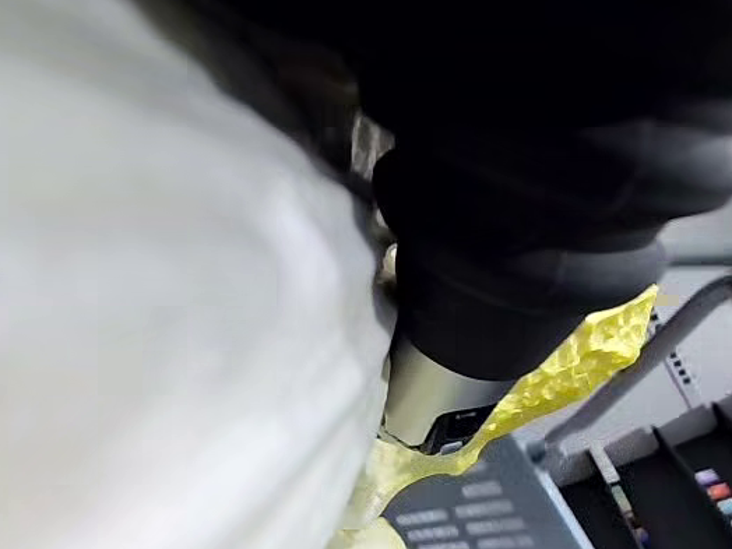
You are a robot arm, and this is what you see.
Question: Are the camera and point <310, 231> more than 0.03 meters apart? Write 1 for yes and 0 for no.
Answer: 1

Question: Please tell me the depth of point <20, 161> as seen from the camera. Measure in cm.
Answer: 4.0 centimeters.

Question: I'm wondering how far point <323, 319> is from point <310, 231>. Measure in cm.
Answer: 1.3 centimeters.

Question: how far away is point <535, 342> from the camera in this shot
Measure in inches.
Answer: 2.5 inches.

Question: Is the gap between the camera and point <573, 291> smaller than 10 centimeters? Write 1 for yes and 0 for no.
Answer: 1

